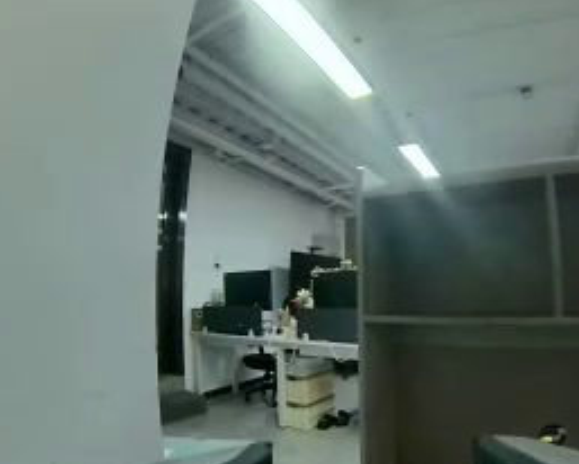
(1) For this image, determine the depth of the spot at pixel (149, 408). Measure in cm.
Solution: ~40.7 cm
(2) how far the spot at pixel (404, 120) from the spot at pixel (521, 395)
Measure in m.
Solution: ~3.283 m
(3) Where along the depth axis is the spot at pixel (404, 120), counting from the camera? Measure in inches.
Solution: ~130.1 in
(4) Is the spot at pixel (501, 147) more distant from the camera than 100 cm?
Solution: yep
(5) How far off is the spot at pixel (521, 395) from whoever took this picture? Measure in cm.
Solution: ~45.5 cm
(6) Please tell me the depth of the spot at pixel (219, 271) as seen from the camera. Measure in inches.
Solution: ~156.5 in
